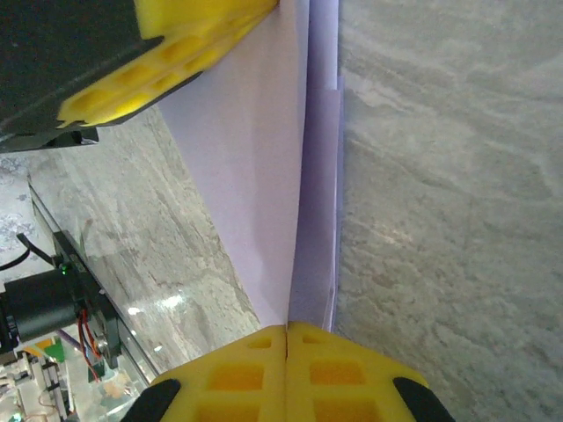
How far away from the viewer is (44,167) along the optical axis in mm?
423

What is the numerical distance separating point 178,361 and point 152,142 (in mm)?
130

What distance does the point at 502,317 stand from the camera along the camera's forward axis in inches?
2.53

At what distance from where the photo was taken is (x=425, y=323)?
0.077 m

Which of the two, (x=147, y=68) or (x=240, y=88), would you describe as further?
(x=240, y=88)

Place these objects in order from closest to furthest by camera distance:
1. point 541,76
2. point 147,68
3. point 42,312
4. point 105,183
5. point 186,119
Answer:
1. point 541,76
2. point 147,68
3. point 186,119
4. point 105,183
5. point 42,312

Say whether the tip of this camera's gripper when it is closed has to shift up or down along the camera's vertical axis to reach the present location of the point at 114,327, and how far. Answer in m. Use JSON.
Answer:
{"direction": "down", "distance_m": 0.069}

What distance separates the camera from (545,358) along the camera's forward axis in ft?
0.199

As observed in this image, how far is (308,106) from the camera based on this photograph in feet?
0.276

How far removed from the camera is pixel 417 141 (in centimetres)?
6.9

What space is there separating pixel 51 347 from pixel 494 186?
0.861 meters

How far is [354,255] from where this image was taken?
0.088 m

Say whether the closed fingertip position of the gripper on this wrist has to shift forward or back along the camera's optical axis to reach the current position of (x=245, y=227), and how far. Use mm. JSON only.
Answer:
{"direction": "forward", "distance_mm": 21}

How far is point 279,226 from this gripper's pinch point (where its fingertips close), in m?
0.032

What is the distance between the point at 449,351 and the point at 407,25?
68 mm

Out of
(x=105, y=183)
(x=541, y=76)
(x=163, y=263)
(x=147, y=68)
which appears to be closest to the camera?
(x=541, y=76)

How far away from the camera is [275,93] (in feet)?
0.293

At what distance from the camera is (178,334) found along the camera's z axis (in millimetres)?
196

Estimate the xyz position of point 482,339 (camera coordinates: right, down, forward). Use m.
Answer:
(0.040, 0.026, 0.068)

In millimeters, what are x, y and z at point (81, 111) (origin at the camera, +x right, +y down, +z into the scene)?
(-48, -24, 82)

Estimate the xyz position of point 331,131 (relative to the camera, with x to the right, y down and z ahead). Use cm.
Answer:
(1.2, -1.9, 8.2)

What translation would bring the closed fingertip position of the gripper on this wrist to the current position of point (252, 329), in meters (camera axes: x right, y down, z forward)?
(-0.013, 0.010, 0.040)

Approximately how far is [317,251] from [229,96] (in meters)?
0.054

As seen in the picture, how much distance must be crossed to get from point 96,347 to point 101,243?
129 millimetres

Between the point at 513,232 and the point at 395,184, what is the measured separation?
0.95 inches

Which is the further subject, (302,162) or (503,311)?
(302,162)

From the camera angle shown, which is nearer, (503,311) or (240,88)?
(503,311)
